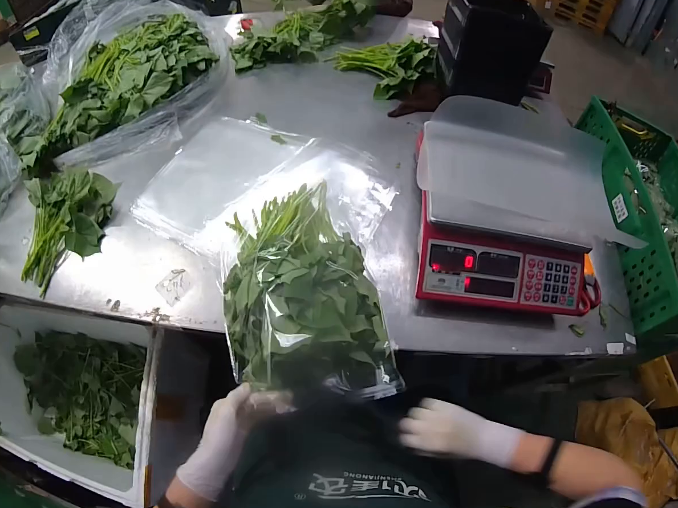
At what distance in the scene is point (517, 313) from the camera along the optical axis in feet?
1.739

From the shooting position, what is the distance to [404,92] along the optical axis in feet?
2.484

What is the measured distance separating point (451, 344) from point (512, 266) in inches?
6.07

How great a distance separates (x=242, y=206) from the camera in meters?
0.587

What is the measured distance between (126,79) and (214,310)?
642mm

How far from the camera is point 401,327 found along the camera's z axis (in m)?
0.509

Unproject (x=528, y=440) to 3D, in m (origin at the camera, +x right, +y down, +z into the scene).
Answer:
(0.260, 0.245, 0.372)

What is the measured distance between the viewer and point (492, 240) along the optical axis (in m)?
0.500

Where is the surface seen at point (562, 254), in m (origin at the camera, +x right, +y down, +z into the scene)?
(0.372, -0.006, 0.498)

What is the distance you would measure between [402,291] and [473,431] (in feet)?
0.796

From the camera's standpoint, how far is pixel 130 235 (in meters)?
0.584

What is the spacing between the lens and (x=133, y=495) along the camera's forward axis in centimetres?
50.0

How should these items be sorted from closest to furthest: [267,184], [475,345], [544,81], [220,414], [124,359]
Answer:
[220,414], [475,345], [267,184], [544,81], [124,359]

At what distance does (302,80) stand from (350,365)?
2.300ft

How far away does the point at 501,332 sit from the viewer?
0.510m

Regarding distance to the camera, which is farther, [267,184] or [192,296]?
[267,184]

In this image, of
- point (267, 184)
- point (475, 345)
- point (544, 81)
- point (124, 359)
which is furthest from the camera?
point (124, 359)

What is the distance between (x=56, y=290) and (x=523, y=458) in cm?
84.9

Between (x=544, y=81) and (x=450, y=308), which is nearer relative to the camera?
(x=450, y=308)

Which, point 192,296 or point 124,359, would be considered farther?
point 124,359

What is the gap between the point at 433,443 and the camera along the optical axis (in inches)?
15.69

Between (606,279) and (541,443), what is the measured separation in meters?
0.392

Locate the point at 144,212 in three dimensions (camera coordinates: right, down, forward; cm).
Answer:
(-37.8, -8.6, 60.6)
